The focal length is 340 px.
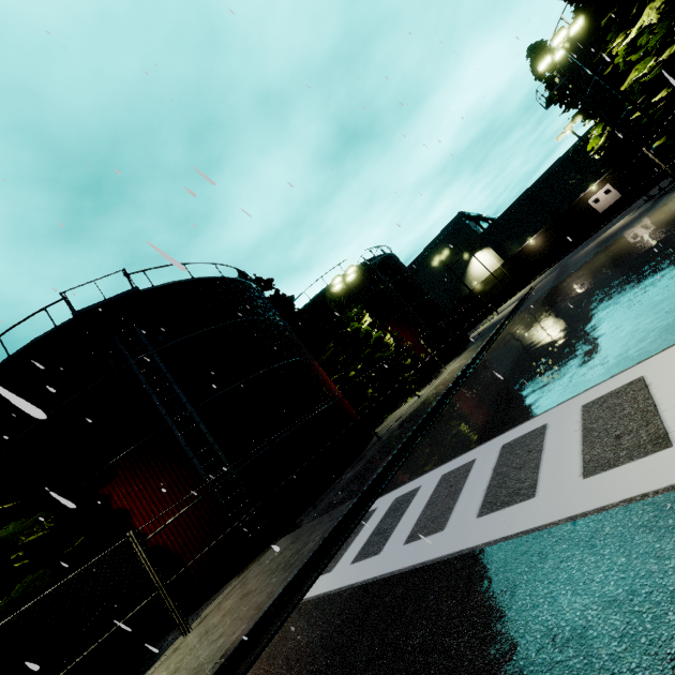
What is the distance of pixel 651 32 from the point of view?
1623cm

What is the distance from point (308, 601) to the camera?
590cm

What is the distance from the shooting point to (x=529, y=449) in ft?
16.4

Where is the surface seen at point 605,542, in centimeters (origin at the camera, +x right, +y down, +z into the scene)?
(211, 161, 270)

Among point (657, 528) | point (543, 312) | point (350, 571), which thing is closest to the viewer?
point (657, 528)

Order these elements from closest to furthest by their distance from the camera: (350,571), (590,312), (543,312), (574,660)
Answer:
(574,660)
(350,571)
(590,312)
(543,312)

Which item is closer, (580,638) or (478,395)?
(580,638)

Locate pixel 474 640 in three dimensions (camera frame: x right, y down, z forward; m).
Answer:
(1.11, 2.44, 2.78)

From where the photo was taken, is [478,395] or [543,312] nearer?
[478,395]

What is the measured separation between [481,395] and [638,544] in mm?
8015

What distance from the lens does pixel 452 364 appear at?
24969 millimetres

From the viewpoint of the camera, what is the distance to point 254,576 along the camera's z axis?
917cm

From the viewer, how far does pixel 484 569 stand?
3423 millimetres

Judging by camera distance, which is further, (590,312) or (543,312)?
(543,312)

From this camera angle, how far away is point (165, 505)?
41.7 feet

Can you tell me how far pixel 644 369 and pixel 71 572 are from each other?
17.8 metres

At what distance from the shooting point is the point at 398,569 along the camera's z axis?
15.3 ft

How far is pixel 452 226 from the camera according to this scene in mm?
57261

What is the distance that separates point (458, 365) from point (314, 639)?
64.9 ft

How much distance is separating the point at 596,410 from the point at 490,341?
1724cm

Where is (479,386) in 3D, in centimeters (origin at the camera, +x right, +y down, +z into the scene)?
(486, 166, 1172)

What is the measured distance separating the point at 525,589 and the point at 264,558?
9650mm

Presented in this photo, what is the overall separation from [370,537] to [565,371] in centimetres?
503
